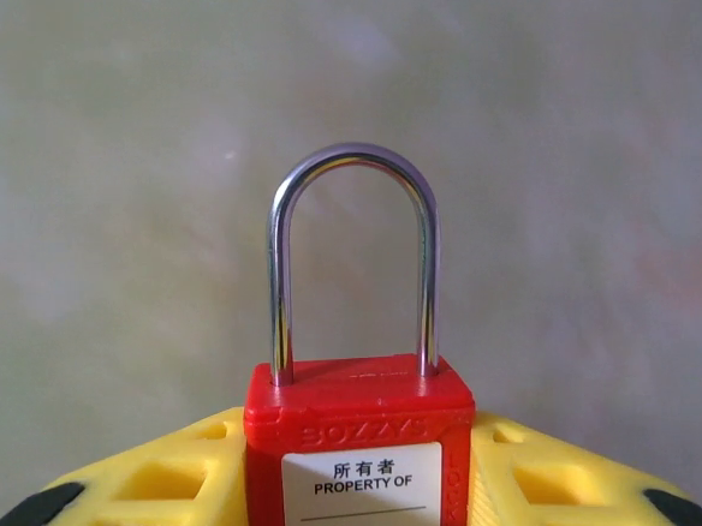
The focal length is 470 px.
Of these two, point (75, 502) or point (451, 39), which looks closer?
point (75, 502)

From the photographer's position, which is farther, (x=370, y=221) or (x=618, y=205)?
(x=618, y=205)

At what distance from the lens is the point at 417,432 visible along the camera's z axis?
0.076m

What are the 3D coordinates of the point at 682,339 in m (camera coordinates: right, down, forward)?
(0.130, 0.030, 0.183)

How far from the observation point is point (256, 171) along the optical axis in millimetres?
105

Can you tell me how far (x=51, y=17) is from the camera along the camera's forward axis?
0.274ft

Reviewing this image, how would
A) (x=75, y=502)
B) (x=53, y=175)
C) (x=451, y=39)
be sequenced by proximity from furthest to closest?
(x=451, y=39)
(x=53, y=175)
(x=75, y=502)

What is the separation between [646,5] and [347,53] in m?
0.090

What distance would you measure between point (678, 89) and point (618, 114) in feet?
0.080

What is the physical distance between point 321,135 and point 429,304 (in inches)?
1.91

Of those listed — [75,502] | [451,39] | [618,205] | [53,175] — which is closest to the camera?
[75,502]

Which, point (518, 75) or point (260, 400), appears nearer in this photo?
point (260, 400)

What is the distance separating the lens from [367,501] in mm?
78

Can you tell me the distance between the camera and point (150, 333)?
0.107 m

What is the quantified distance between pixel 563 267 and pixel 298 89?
98 millimetres

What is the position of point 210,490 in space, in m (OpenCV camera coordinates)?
(-0.019, 0.030, 0.063)

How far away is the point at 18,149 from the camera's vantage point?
0.088m

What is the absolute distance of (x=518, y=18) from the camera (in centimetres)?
11.7

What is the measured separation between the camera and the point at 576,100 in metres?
0.130

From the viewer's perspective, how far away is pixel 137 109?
0.093 metres

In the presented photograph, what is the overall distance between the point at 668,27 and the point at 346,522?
15.5cm

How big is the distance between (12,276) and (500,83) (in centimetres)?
11.9

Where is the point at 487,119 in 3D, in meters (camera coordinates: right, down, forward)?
(0.035, -0.037, 0.122)
